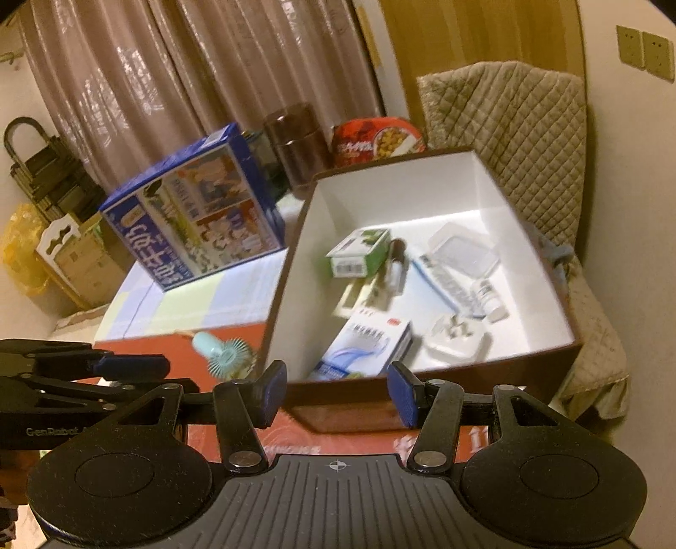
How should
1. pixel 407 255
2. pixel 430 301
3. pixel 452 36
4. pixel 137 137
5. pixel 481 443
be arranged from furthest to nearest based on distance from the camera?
1. pixel 137 137
2. pixel 452 36
3. pixel 407 255
4. pixel 430 301
5. pixel 481 443

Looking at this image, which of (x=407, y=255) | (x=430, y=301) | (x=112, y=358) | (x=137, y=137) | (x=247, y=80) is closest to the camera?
(x=112, y=358)

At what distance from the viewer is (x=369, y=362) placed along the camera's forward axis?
0.30 meters

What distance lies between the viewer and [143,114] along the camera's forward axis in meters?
1.28

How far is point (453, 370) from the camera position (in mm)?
190

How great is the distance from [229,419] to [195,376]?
1.281 feet

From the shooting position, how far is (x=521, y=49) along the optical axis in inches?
18.05

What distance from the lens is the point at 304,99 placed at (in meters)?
1.29

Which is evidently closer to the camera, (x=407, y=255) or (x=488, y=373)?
(x=488, y=373)

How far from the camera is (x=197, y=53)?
1075mm

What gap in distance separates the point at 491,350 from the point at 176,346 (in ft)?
1.49

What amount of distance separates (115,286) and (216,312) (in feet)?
3.51

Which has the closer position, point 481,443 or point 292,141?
point 481,443

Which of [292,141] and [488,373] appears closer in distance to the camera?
[488,373]

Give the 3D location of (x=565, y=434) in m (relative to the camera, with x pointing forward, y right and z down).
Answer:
(0.055, 0.055, 0.034)

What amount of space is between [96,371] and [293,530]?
0.20m

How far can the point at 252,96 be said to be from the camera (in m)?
1.32

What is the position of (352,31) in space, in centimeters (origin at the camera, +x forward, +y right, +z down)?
(103.4, 7.0, -113.7)

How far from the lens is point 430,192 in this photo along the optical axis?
1.490 ft

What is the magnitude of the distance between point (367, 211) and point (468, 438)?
364 millimetres

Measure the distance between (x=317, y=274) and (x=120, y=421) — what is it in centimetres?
33.6

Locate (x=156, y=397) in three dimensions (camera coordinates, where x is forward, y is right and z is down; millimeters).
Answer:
(78, -52, 30)

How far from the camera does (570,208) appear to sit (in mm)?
634
